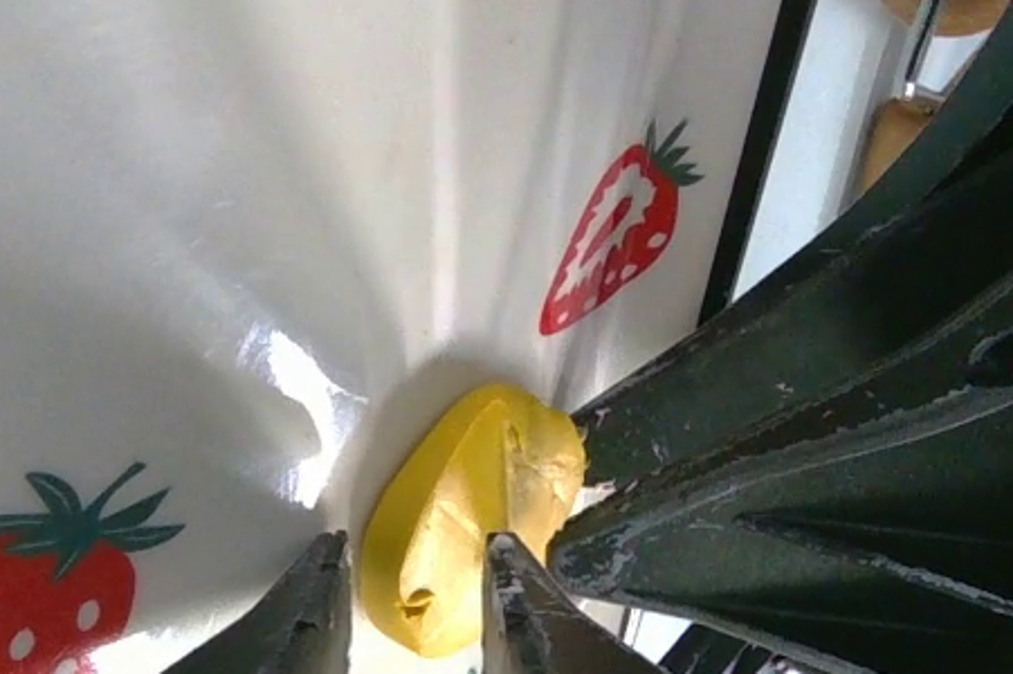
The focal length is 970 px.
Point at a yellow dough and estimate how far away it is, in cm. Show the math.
Pixel: (490, 472)
Edge pixels: (383, 633), (549, 407)
Size in the image = √((549 - 383)² + (633 - 407)²) = 280 px
Real size ≈ 4.9 cm
Depth = focal length × real size / size in the image = 970 × 4.9 / 280 = 17.0 cm
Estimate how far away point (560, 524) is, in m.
0.179
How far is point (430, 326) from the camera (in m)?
0.148
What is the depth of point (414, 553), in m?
0.153
